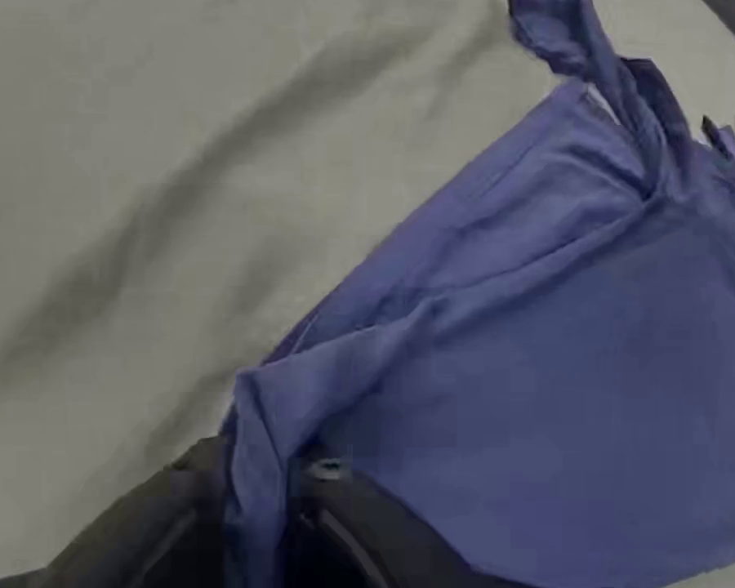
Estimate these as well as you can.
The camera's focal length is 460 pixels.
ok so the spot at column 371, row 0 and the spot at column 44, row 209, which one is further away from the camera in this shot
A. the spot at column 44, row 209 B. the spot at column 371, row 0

B

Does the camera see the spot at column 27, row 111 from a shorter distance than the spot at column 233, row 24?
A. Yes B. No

A

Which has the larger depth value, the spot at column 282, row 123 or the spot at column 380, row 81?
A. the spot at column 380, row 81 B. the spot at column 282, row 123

A

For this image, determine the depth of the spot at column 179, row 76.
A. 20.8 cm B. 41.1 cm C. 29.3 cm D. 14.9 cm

A

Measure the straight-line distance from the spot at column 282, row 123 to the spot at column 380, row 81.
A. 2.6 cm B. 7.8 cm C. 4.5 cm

B

